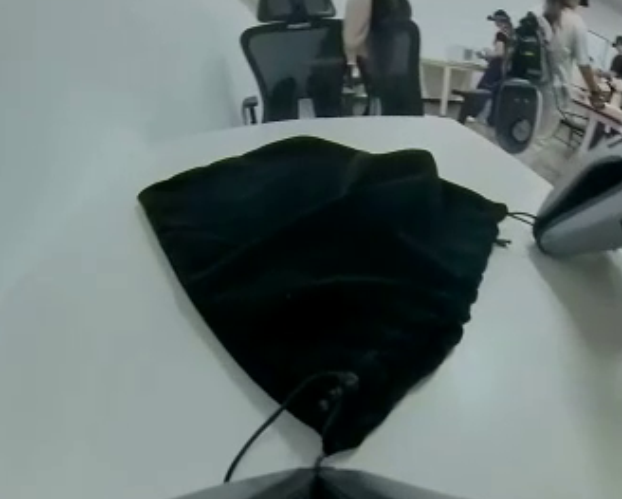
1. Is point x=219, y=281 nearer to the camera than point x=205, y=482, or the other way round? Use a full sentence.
Comparing point x=205, y=482 and point x=219, y=281, the smaller distance from the camera belongs to point x=205, y=482.
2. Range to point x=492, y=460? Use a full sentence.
The distance between the camera and point x=492, y=460 comes out to 0.091 m.
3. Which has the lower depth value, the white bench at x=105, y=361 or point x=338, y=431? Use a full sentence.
Weighing the white bench at x=105, y=361 against point x=338, y=431 for camera distance, the nearer is point x=338, y=431.
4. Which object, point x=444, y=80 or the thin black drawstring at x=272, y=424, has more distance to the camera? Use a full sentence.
In this photo, of point x=444, y=80 and the thin black drawstring at x=272, y=424, the more distant one is point x=444, y=80.
